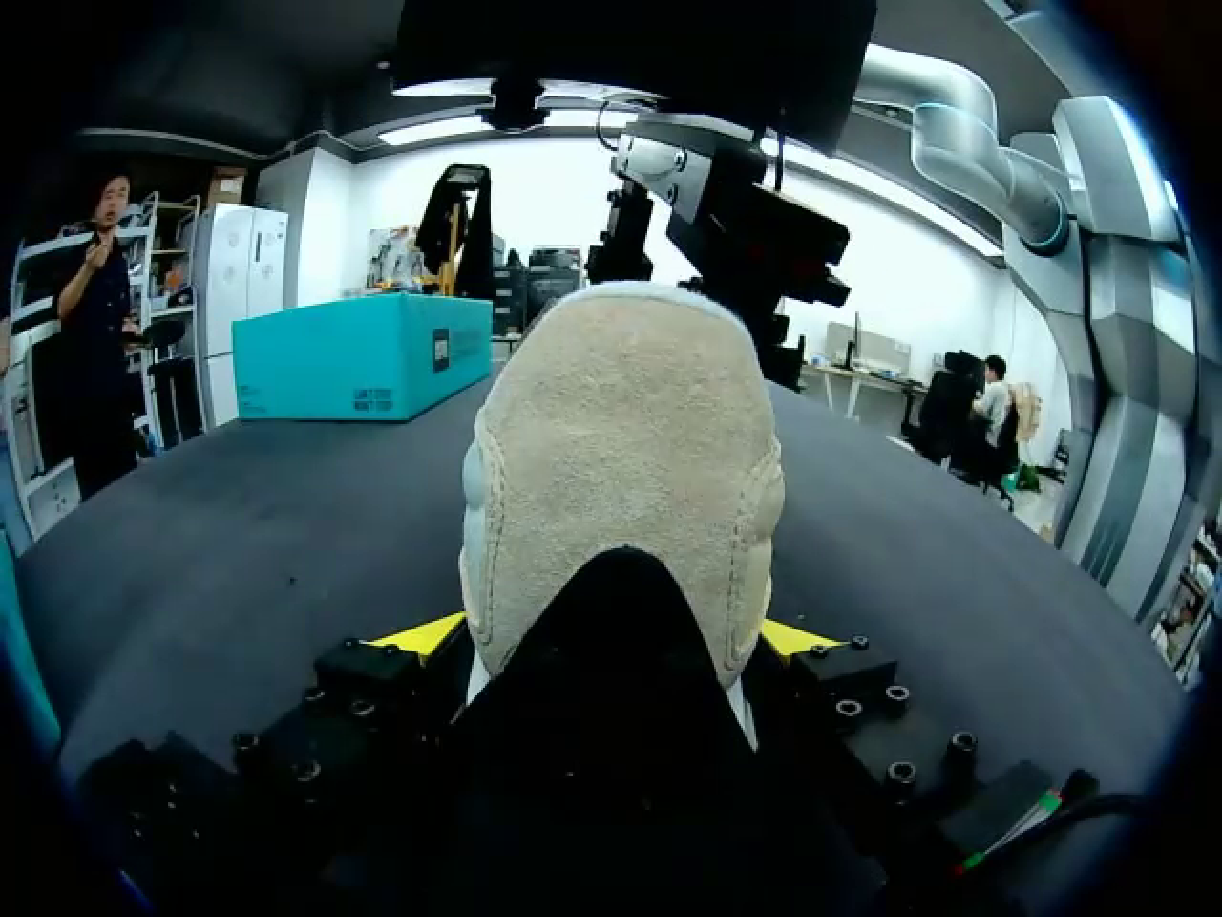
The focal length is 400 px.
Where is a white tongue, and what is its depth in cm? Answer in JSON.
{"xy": [625, 421], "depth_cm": 7.3}
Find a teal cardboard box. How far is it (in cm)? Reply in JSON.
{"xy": [371, 358], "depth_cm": 36.7}
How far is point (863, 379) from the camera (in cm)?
262.4
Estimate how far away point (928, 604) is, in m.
0.16
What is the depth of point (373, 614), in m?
0.14
